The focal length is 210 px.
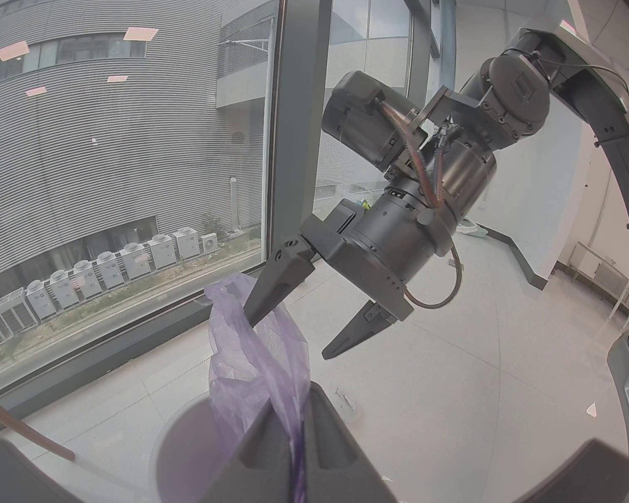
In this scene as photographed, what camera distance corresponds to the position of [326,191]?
3.712ft

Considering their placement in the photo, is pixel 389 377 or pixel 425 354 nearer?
pixel 389 377

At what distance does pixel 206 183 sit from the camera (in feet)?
1.962

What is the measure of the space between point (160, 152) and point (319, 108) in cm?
48.4

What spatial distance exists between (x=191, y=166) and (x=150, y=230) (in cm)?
21.5

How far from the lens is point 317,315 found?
0.740 m

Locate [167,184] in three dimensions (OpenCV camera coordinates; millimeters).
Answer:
(-396, -192, 499)

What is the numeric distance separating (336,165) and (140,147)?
2.994 feet

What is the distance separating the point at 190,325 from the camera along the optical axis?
0.583 meters

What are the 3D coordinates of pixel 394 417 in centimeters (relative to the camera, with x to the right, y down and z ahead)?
(21.0, 40.3, 42.9)

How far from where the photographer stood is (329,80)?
2.731 feet

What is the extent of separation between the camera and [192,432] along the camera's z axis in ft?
0.669

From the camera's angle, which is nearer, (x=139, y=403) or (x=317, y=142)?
(x=139, y=403)

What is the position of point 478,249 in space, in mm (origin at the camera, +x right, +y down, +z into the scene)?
(1492, -52, 1723)

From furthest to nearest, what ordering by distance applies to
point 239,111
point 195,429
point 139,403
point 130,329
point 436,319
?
point 436,319
point 239,111
point 130,329
point 139,403
point 195,429

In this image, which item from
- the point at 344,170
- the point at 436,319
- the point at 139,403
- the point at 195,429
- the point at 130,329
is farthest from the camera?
the point at 344,170

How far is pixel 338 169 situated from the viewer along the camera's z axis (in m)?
1.145

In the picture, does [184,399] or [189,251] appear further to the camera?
[189,251]

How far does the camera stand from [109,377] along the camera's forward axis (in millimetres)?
362

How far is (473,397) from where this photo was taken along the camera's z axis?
479 millimetres

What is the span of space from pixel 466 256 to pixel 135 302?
1.981 metres

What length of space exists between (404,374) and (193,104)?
969 mm

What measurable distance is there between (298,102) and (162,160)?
0.440m
